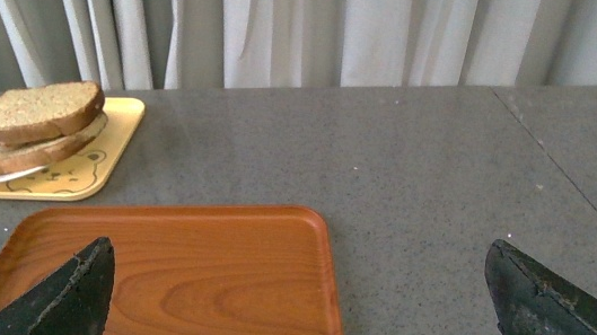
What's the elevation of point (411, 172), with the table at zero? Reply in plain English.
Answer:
Point (411, 172) is 0 mm above the table.
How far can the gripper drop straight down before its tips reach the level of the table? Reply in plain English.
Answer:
To bring its tips level with the table, the hand must descend 241 mm.
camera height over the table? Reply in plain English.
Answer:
The lens's height over the table is 316 mm.
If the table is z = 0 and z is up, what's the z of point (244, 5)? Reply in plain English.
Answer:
Measured up from the table, point (244, 5) is at 136 mm.
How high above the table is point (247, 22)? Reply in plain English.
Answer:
Point (247, 22) is 111 mm above the table.
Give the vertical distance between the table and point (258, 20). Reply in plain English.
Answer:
Measured up from the table, point (258, 20) is at 114 mm.
